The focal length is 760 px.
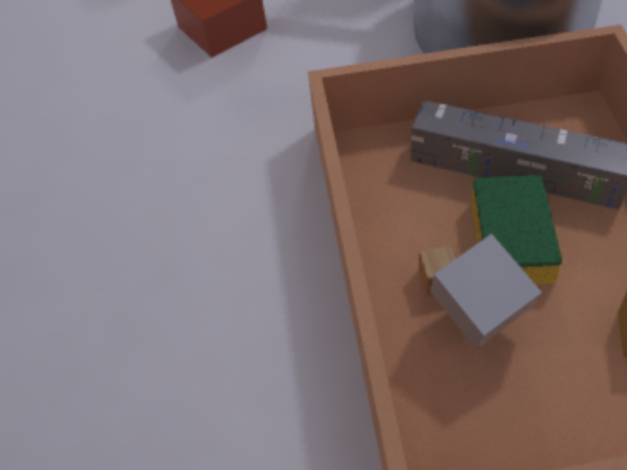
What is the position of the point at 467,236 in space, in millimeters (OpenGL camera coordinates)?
(133, -1, -651)

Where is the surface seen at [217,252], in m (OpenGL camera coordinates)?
(-0.083, -0.014, -0.670)

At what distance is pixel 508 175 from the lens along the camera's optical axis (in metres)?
0.67

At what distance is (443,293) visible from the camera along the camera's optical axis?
55.8 cm

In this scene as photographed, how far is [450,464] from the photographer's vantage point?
53.8cm

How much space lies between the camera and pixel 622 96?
2.271 feet

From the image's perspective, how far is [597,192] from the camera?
646 mm

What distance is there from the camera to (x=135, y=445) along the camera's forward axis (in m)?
0.57

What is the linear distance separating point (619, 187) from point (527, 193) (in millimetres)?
80

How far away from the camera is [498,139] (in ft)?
2.15

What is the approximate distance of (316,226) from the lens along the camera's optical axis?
677 mm

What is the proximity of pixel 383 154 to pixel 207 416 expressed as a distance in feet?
0.95
